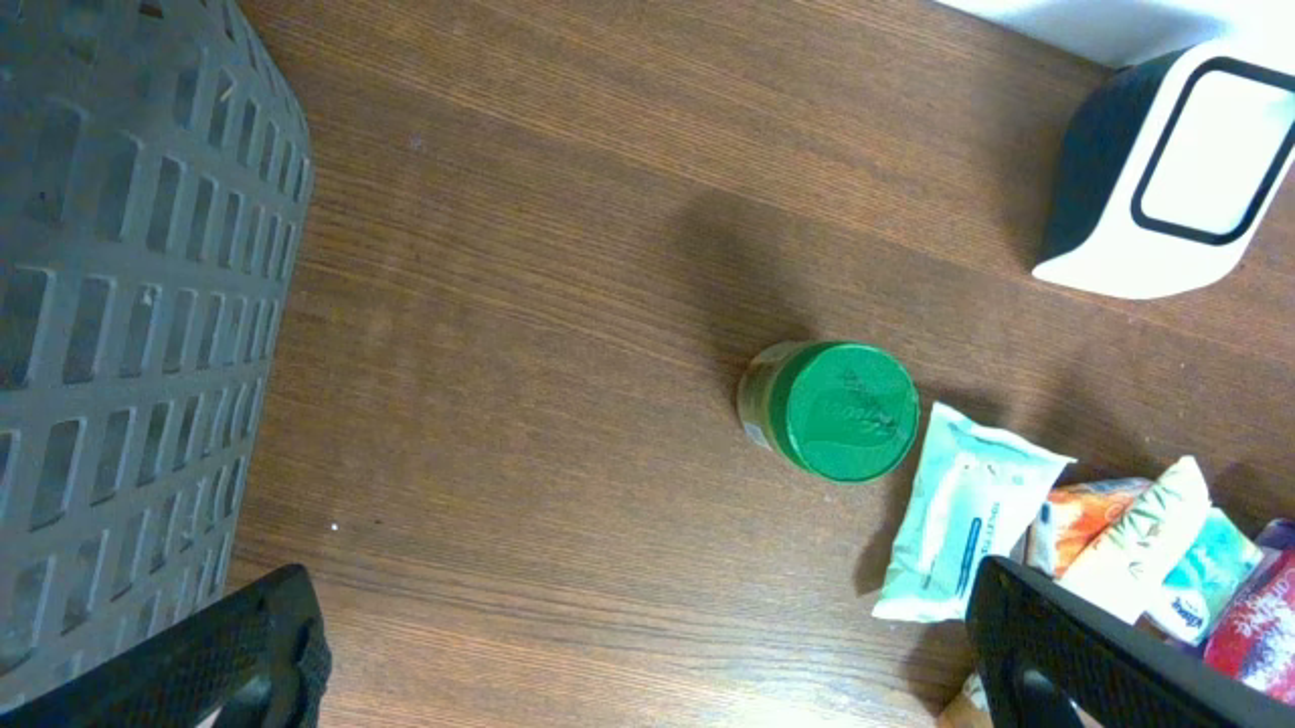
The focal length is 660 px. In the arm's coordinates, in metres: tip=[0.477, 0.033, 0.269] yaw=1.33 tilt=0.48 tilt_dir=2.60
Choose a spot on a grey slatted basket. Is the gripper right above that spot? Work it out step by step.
Grey slatted basket: pixel (158, 180)
Where the gripper would land: (572, 424)
Error right in the picture: about -0.123 m
Error up in the picture: about 0.085 m
Picture right, in the arm's axes = (cos(yaw), sin(yaw)) = (cos(1.33), sin(1.33)) = (0.238, 0.971)
Picture up, in the arm's axes = (-sin(yaw), cos(yaw)) = (-0.971, 0.238)
Move = error right * picture right + error up * picture up = -0.123 * (0.238, 0.971) + 0.085 * (-0.971, 0.238) = (-0.112, -0.099) m
Goal = tip + move = (0.477, 0.033) + (-0.112, -0.099) = (0.365, -0.066) m
Distance to move = sqrt((-0.112)^2 + (-0.099)^2) = 0.149 m
Lined up (within 0.02 m)? 0.149 >= 0.02, so no
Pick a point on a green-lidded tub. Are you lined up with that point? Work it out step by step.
Green-lidded tub: pixel (824, 391)
Where the gripper would land: (572, 424)
Error right in the picture: about 0.110 m
Error up in the picture: about 0.023 m
Picture right, in the arm's axes = (cos(yaw), sin(yaw)) = (cos(1.33), sin(1.33)) = (0.238, 0.971)
Picture up, in the arm's axes = (-sin(yaw), cos(yaw)) = (-0.971, 0.238)
Move = error right * picture right + error up * picture up = 0.110 * (0.238, 0.971) + 0.023 * (-0.971, 0.238) = (0.004, 0.112) m
Goal = tip + move = (0.477, 0.033) + (0.004, 0.112) = (0.481, 0.145) m
Distance to move = sqrt(0.004^2 + 0.112^2) = 0.112 m
Lined up (within 0.02 m)? 0.112 >= 0.02, so no
